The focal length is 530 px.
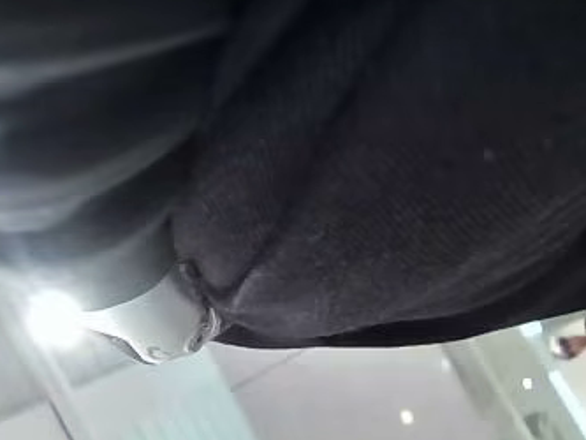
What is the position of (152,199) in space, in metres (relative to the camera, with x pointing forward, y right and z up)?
(0.071, -0.018, 0.002)

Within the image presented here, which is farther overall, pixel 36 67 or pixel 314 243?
pixel 314 243

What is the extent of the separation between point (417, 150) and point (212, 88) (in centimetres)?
2.5

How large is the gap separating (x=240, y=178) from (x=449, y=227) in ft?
0.096

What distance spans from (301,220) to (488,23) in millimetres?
31

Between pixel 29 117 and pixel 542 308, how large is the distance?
0.568ft

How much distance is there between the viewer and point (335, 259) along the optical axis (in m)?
0.077

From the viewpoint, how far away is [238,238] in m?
0.076

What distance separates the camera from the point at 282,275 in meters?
0.080

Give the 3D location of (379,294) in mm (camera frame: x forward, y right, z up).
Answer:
(83, 14, -12)

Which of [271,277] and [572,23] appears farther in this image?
[271,277]

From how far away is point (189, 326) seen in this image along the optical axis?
95 millimetres

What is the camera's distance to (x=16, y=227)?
0.222 feet

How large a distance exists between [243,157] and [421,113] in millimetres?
22

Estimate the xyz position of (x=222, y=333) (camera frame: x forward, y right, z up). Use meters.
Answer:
(0.125, -0.017, -0.027)

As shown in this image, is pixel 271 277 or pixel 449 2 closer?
pixel 449 2

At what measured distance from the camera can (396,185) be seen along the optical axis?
0.069 meters

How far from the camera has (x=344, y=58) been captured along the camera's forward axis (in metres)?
0.064

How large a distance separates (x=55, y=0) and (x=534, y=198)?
58 mm

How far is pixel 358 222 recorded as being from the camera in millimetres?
73

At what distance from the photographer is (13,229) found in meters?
0.068
